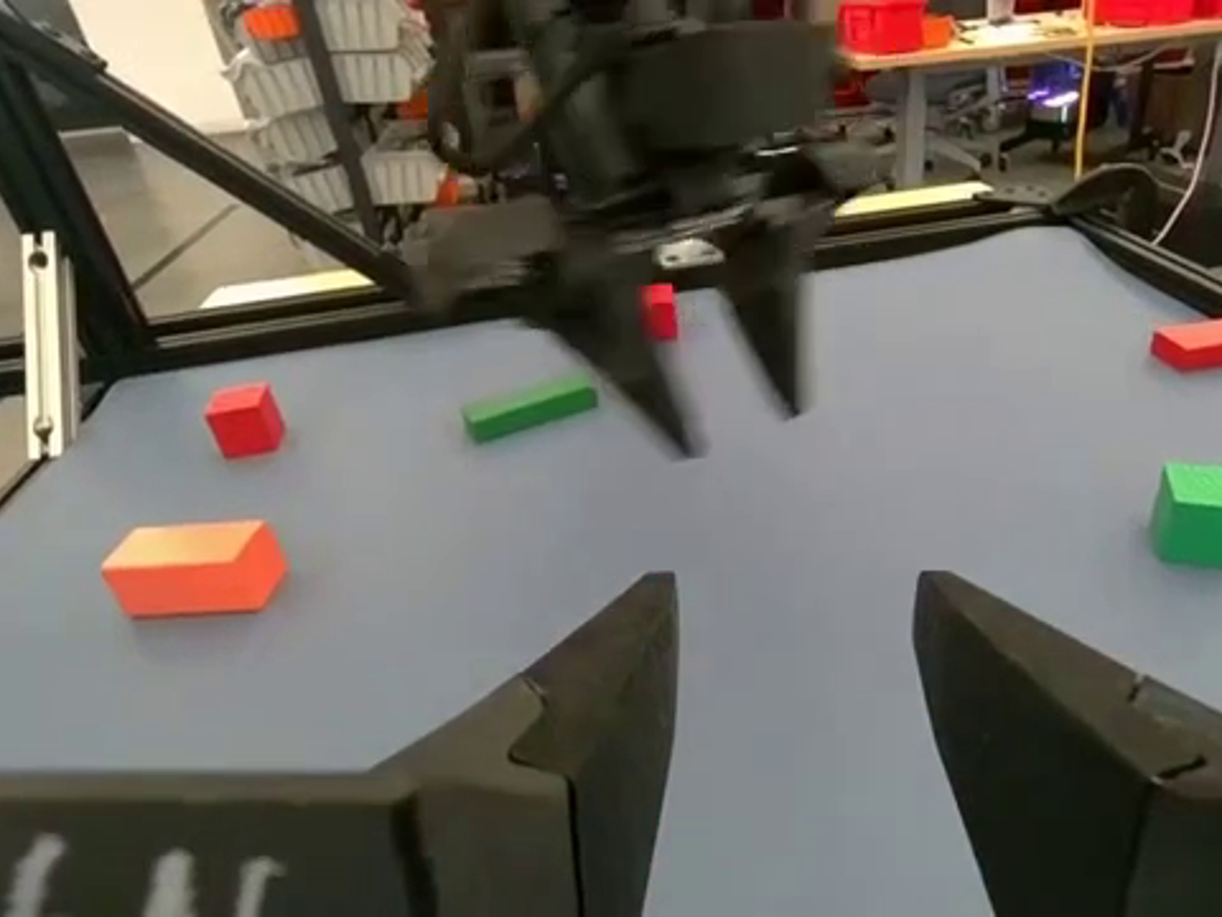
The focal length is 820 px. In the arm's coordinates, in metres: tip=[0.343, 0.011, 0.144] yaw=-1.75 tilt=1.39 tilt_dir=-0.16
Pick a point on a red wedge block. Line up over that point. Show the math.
Red wedge block: pixel (199, 569)
Where the gripper would land: below the picture
Error right in the picture ≈ -0.232 m
Error up in the picture ≈ 0.177 m
Picture right, in the arm's axes = (cos(yaw), sin(yaw)) = (cos(-1.75), sin(-1.75)) = (-0.178, -0.984)
Picture up, in the arm's axes = (-sin(yaw), cos(yaw)) = (0.984, -0.178)
Move = error right · picture right + error up · picture up = -0.232 · (-0.178, -0.984) + 0.177 · (0.984, -0.178) = (0.215, 0.197) m
Target = tip + move = (0.343, 0.011) + (0.215, 0.197) = (0.558, 0.208) m
Length of the move = √(0.215² + 0.197²) = 0.292 m
Already lined up (within 0.02 m)? 0.292 ≥ 0.02, so no
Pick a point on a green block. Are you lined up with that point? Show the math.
Green block: pixel (1202, 526)
Where the gripper would land: below the picture
Error right in the picture ≈ 0.166 m
Error up in the picture ≈ 0.173 m
Picture right, in the arm's axes = (cos(yaw), sin(yaw)) = (cos(-1.75), sin(-1.75)) = (-0.178, -0.984)
Picture up, in the arm's axes = (-sin(yaw), cos(yaw)) = (0.984, -0.178)
Move = error right · picture right + error up · picture up = 0.166 · (-0.178, -0.984) + 0.173 · (0.984, -0.178) = (0.141, -0.194) m
Target = tip + move = (0.343, 0.011) + (0.141, -0.194) = (0.484, -0.183) m
Length of the move = √(0.141² + (-0.194)²) = 0.240 m
Lined up (within 0.02 m)? 0.240 ≥ 0.02, so no
